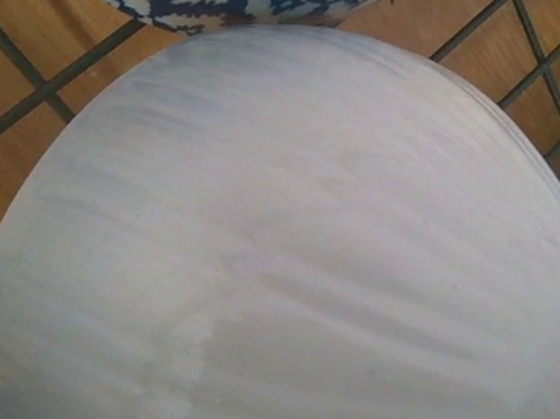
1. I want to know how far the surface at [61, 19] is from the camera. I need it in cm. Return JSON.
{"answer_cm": 13.0}
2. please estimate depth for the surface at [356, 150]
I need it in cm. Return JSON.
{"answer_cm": 7.6}
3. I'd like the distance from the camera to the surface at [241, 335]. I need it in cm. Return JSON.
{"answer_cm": 6.9}
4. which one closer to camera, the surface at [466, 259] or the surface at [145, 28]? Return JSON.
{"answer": "surface at [466, 259]"}
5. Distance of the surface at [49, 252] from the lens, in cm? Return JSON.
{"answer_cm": 7.4}
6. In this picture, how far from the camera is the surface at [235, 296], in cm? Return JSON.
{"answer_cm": 7.0}
